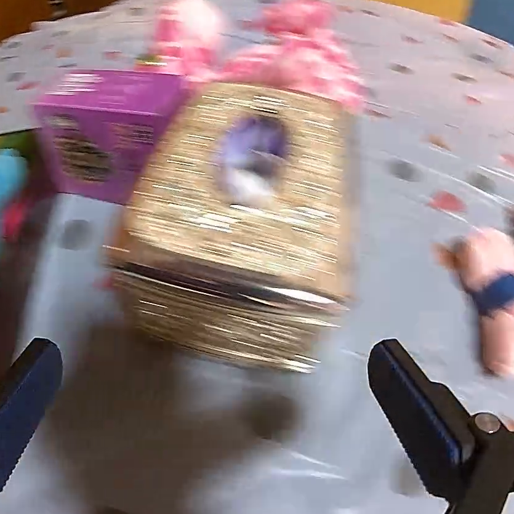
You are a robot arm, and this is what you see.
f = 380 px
Query: To wedge a folded napkin into the gap between the pink spotted plush at column 305, row 65 and the small pink plush at column 501, row 311, which side of the pink spotted plush at column 305, row 65 should it go against, from the camera's view: right or left?
Result: right
Query: Moving your eyes downward from the top of the picture, which do you hit first: the pink spotted plush at column 305, row 65 or the small pink plush at column 501, row 311?
Result: the pink spotted plush
Query: From the camera's view, which of right or left makes the statement 'the small pink plush at column 501, row 311 lies to the ___ of the pink spotted plush at column 305, row 65' true?
Result: right
Query: If a horizontal line sweeps down the photo from its top edge, which would it touch first, the pink spotted plush at column 305, row 65 or the small pink plush at column 501, row 311?
Result: the pink spotted plush
